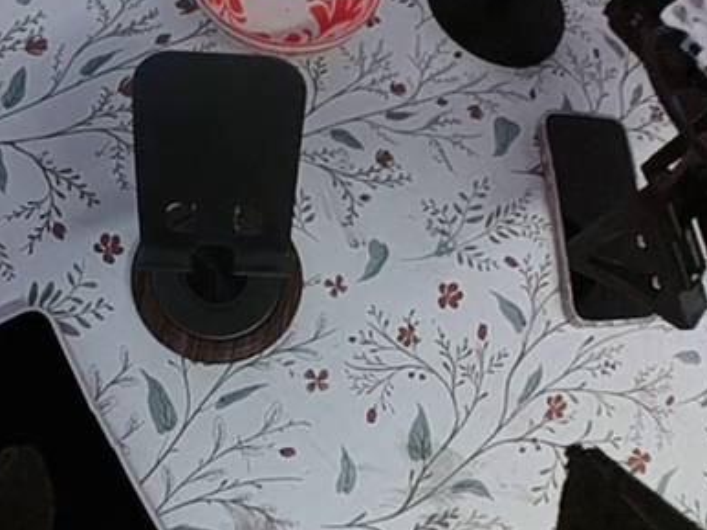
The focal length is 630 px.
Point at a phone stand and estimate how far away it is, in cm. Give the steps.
Location: (215, 156)
Opposite edges: (138, 208), (293, 208)
Apparent size = 293 - 138 = 155 px
Actual size ≈ 6.8 cm
Depth = focal length * actual size / apparent size = 630 * 6.8 / 155 = 27.6 cm
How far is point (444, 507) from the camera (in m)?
0.30
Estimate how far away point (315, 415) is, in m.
0.32
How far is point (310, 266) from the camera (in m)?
0.35
